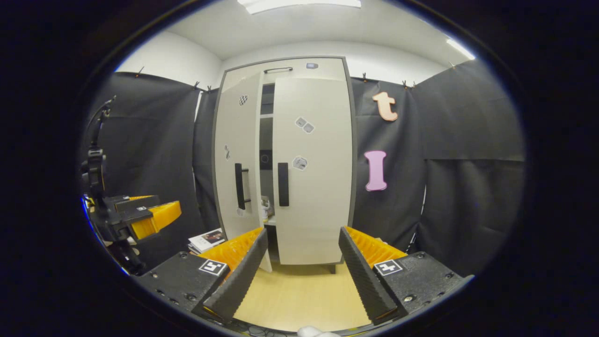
For pixel (326, 110) versus pixel (219, 218), closer to the camera is pixel (326, 110).
By my estimate, the tall beige two-door shoe cabinet at pixel (285, 164) is 43.3 centimetres from the camera.
The depth of pixel (192, 131) is 103.9 centimetres.
Pixel (420, 144) appears at a camera distance of 83.7 centimetres.
Pixel (331, 234) has a depth from the camera of 46.0 centimetres.
